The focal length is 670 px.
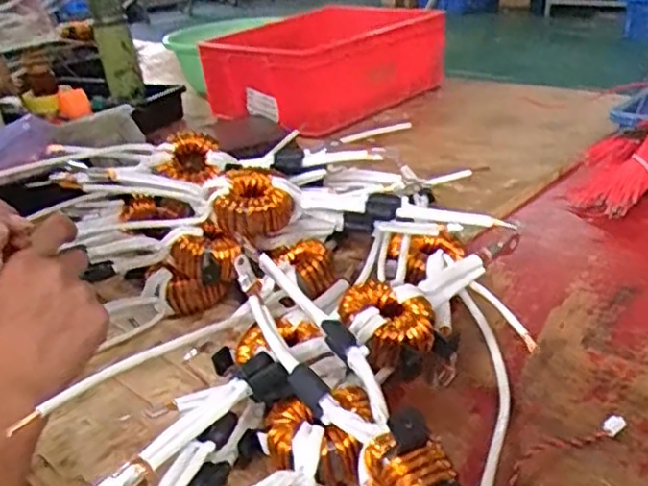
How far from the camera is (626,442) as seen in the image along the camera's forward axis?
1.580 feet

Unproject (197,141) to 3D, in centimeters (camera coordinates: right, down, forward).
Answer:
(-14.2, -11.3, 75.7)

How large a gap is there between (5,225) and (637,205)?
2.233ft

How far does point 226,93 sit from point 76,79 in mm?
336

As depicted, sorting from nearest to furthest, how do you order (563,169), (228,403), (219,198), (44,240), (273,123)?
1. (228,403)
2. (44,240)
3. (219,198)
4. (563,169)
5. (273,123)

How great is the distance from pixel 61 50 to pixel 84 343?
1282 millimetres

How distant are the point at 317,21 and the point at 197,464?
43.04 inches

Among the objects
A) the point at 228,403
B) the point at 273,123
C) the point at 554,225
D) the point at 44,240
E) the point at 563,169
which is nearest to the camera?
the point at 228,403

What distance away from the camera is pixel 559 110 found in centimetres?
108.6

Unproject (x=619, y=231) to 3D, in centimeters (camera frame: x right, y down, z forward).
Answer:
(34.8, -1.3, 78.9)

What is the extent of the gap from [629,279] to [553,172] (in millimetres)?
275

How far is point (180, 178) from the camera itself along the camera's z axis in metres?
0.725

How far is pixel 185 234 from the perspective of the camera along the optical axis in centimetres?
63.9

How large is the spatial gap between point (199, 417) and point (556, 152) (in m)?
0.725

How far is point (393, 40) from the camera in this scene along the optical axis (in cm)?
122.4

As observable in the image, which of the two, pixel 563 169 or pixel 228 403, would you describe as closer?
pixel 228 403

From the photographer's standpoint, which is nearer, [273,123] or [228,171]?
[228,171]

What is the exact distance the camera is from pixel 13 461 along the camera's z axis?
1.381 feet

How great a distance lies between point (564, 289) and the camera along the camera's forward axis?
26.19 inches

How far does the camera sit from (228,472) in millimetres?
463

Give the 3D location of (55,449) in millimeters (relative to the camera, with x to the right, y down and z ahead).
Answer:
(-209, 160, 522)

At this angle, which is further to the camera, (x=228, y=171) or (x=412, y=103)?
(x=412, y=103)

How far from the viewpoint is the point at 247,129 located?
120.9cm
